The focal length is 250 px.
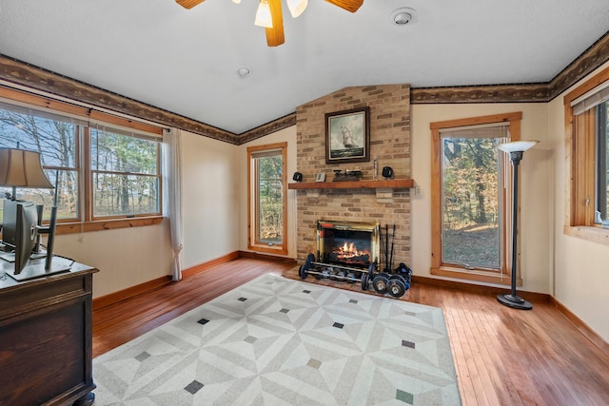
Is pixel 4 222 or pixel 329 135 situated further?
pixel 329 135

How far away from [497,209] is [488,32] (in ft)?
7.06

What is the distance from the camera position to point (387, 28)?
2322 millimetres

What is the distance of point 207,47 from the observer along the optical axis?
2.47m

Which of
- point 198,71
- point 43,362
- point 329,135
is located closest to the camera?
point 43,362

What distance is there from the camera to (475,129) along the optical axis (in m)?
3.39

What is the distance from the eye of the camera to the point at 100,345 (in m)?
2.18

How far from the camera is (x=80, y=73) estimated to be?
2.58 meters

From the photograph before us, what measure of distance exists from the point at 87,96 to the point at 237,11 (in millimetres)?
2042

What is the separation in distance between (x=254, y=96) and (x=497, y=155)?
11.3ft

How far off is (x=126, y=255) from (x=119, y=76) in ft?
7.06

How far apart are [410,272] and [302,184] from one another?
2.11 metres

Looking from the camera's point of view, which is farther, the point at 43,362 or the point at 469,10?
the point at 469,10

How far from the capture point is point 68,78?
8.62 feet

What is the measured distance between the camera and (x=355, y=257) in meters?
3.94

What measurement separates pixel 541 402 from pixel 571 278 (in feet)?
5.75

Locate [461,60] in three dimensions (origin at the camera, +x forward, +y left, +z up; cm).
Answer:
(277, -173, 158)

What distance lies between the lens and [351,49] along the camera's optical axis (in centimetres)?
272

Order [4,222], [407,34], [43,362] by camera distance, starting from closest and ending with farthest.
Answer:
1. [43,362]
2. [4,222]
3. [407,34]

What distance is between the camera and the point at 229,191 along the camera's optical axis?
501 cm

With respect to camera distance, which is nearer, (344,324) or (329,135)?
(344,324)

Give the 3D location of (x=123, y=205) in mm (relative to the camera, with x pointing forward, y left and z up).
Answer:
(3340, 2424, -38)

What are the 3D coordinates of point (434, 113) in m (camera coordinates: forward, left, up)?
(3.57, -1.86, 1.28)
